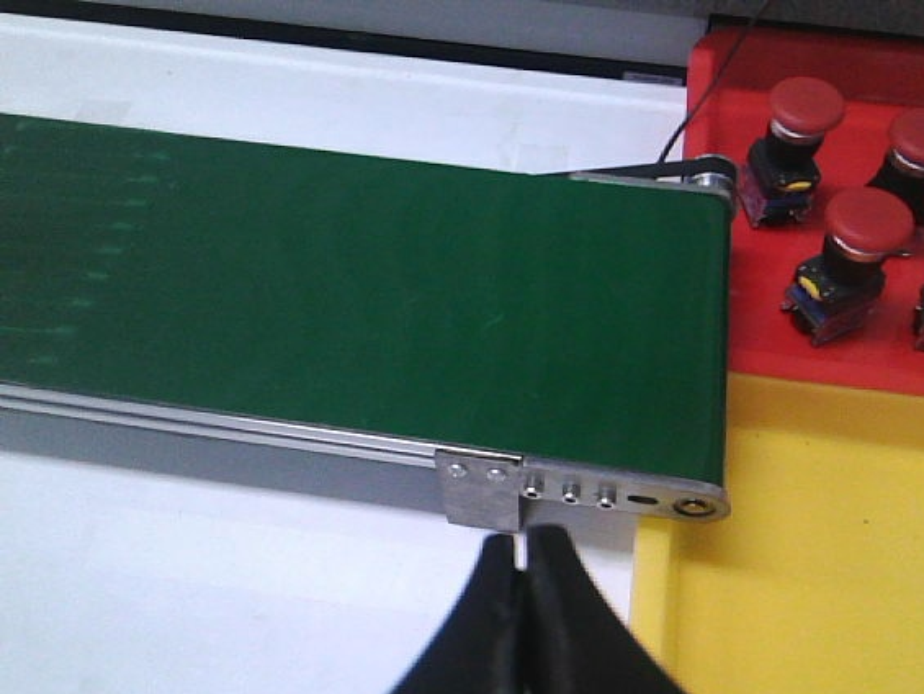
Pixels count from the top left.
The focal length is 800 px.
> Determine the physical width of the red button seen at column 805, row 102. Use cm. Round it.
roughly 3cm
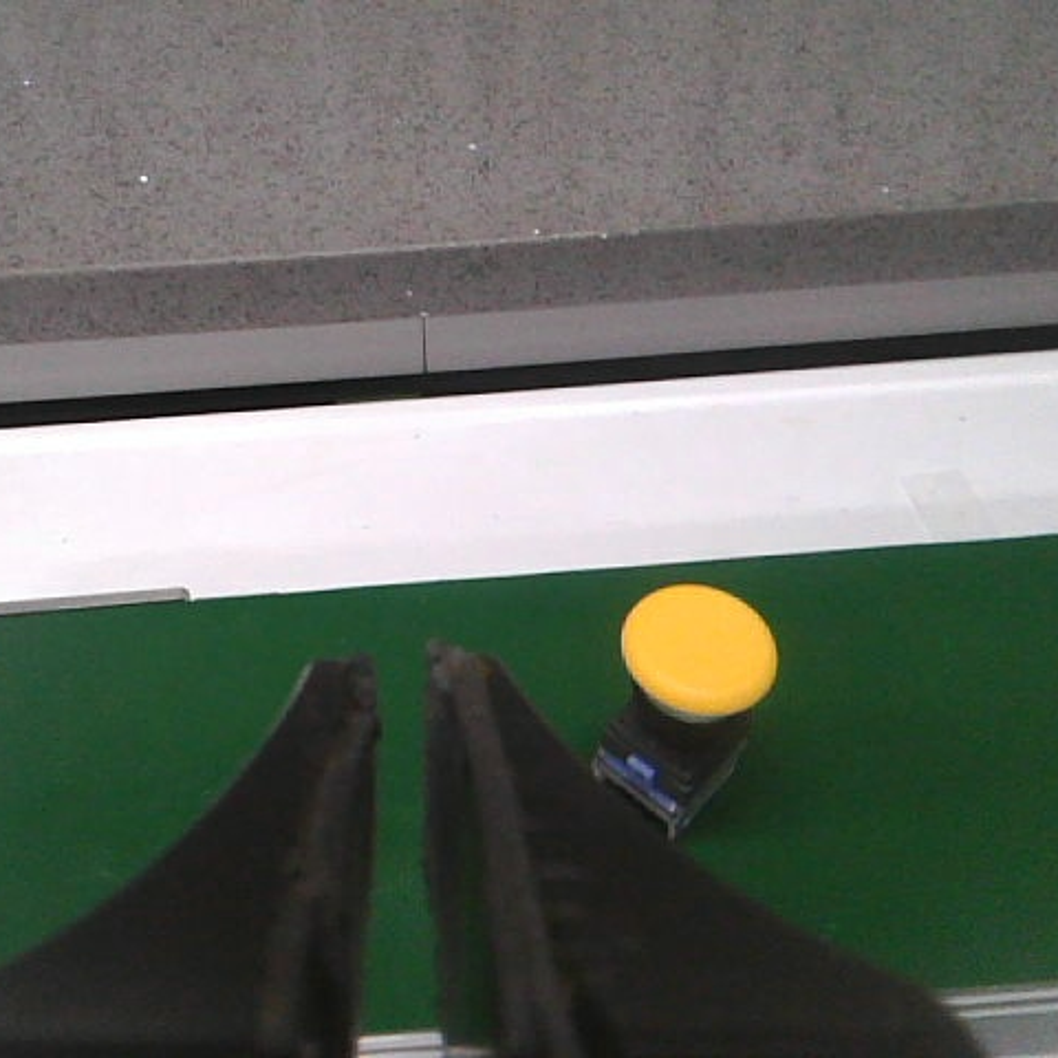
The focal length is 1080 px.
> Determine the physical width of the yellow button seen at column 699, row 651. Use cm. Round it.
roughly 4cm
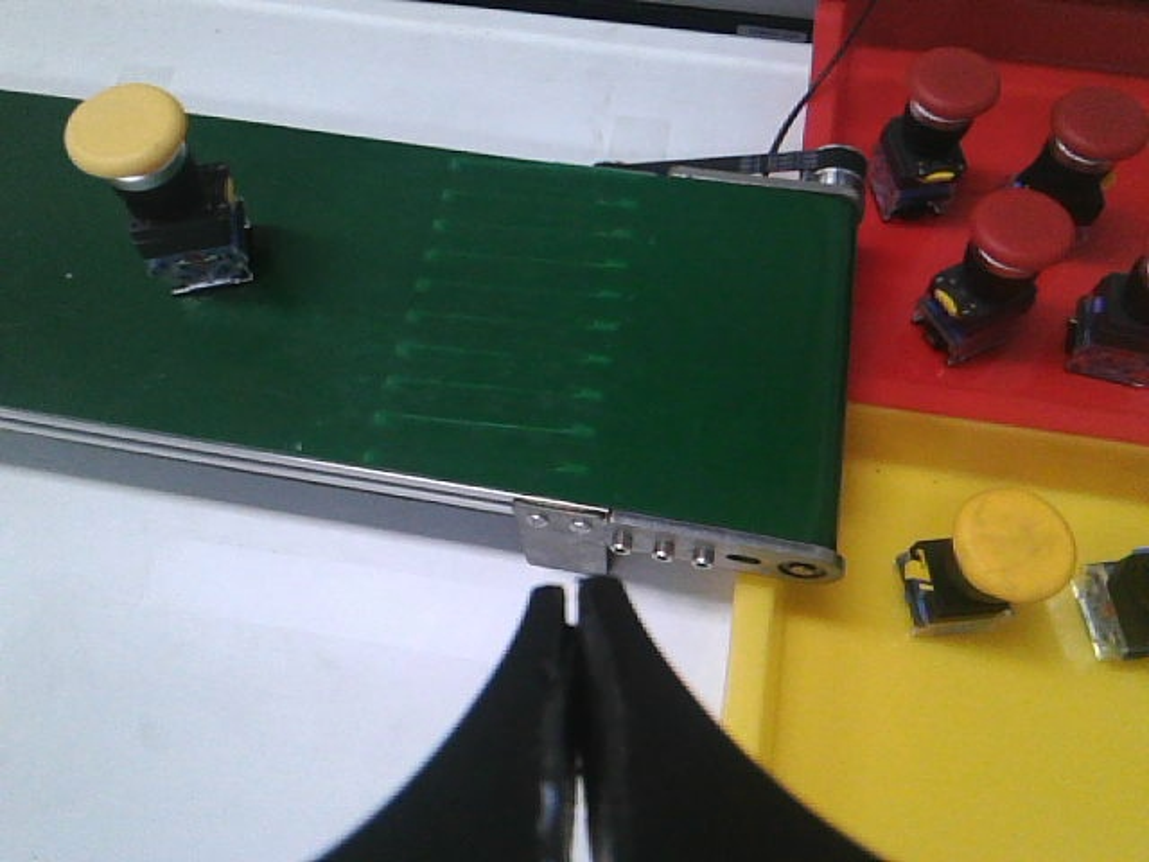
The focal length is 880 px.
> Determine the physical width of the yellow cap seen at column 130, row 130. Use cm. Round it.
roughly 4cm
